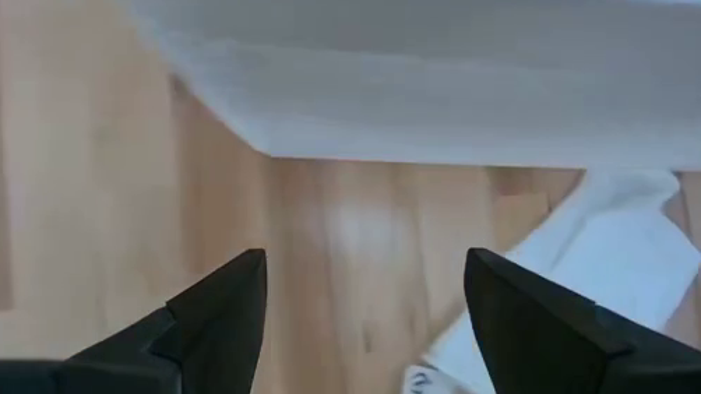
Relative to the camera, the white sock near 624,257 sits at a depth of 282 mm.
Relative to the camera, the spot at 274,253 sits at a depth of 247 mm.
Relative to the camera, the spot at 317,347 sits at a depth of 247 mm.
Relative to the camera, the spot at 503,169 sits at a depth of 274 mm.
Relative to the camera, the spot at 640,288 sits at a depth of 282 mm.
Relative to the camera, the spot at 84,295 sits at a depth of 227 mm.
